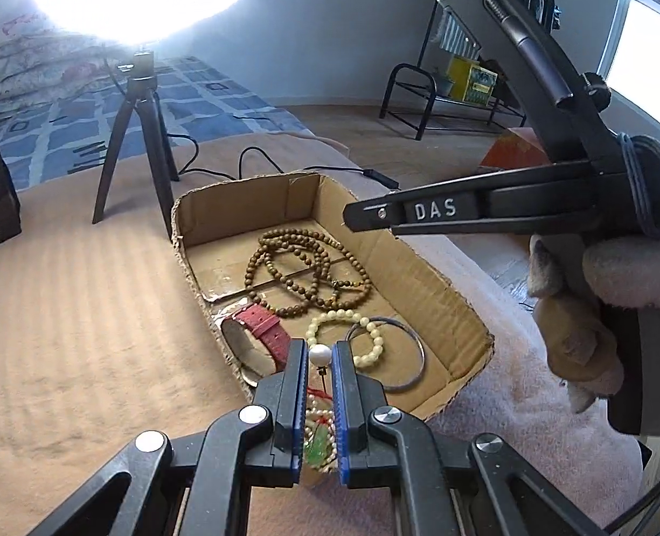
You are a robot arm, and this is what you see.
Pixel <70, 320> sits 0.221 m from the camera.
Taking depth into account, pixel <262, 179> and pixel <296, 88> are 1.612 m apart.
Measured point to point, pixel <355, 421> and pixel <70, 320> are 0.272 m apart.
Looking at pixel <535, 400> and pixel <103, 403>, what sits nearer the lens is pixel <103, 403>.
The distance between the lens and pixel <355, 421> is 0.078 m.
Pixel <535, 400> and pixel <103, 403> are 0.372 m apart.
